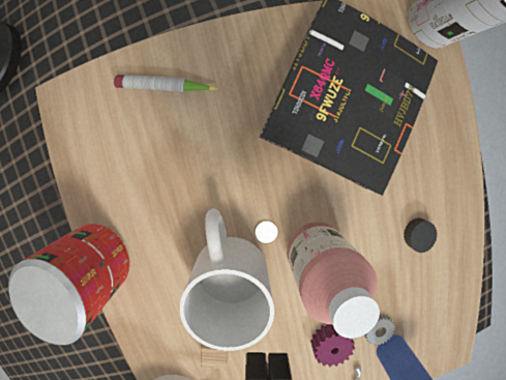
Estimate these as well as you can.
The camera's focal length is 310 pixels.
How much do I need to move up or down, in my own frame, to center the gripper on the can near [68, 283], in cm? Return JSON. Use signs: + is down.
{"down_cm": -1.5}
How much do I need to move up or down, in my own frame, to center the gripper on the coin near [266, 231], in cm? Return JSON. Use signs: + is down.
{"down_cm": -3.0}
How much do I need to move up or down, in my own frame, to center the gripper on the cap near [420, 235], in cm? Return JSON. Positive means down.
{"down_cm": -2.9}
